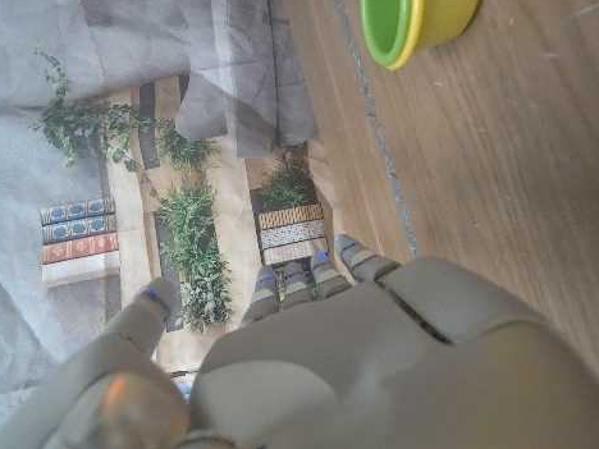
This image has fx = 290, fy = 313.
Is the spot at [369, 243] farther from the camera than the spot at [118, 172], or is it the other way around? Answer in JSON.
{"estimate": "spot at [118, 172]"}
Is the spot at [68, 337] farther from the camera than the spot at [572, 296], or is it the other way around? Answer in JSON.
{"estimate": "spot at [68, 337]"}
Is the spot at [425, 108] farther from the camera than the spot at [234, 140], or is it the other way around? Answer in JSON.
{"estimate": "spot at [234, 140]"}
Range to the spot at [282, 166], in millimeters? Answer in JSON.
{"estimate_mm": 530}
